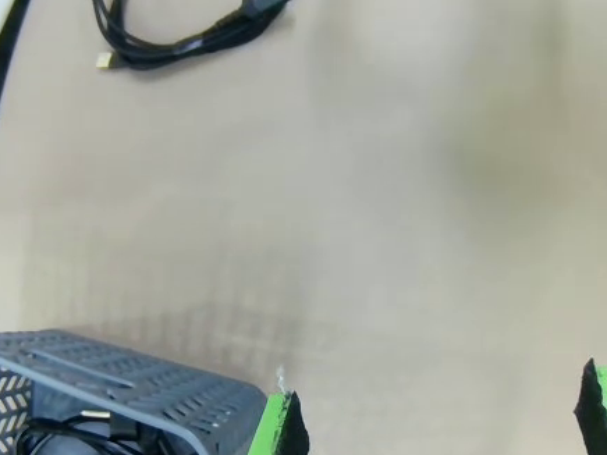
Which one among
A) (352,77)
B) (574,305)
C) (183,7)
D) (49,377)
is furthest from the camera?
(183,7)

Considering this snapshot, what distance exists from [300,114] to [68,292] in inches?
8.81

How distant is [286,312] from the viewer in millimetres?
328

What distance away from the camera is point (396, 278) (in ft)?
1.03

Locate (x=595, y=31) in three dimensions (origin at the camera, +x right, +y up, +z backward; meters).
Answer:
(0.203, 0.142, -0.296)

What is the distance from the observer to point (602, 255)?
28.6 centimetres

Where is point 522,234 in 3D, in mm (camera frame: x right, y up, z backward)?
(138, -4, -299)

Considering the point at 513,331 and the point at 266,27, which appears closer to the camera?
the point at 513,331

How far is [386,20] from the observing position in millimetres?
329

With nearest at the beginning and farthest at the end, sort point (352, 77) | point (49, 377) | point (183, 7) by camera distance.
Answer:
point (49, 377) < point (352, 77) < point (183, 7)

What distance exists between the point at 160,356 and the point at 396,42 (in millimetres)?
275

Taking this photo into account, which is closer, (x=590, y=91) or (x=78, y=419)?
(x=590, y=91)

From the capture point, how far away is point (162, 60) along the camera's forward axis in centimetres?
35.2

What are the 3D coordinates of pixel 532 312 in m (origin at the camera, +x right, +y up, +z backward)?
(0.145, -0.053, -0.294)

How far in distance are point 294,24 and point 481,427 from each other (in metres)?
0.30

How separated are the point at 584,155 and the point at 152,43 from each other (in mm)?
316

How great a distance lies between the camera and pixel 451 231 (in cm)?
30.9

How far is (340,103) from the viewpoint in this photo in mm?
331

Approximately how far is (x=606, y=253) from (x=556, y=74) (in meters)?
0.12

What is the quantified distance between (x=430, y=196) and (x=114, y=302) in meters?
0.24

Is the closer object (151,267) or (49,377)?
(49,377)

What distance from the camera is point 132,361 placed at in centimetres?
31.6

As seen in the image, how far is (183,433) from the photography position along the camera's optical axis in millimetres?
203
